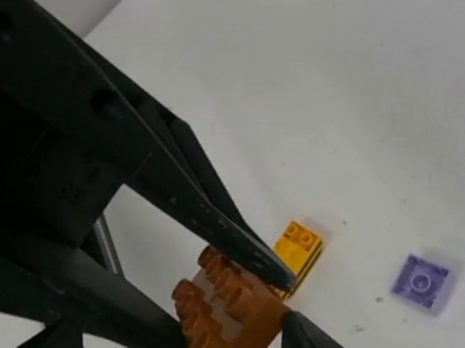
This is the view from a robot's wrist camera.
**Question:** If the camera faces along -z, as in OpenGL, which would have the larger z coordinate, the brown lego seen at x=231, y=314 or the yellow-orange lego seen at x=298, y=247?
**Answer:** the brown lego

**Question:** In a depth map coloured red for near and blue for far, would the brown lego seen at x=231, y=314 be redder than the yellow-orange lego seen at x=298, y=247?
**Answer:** yes

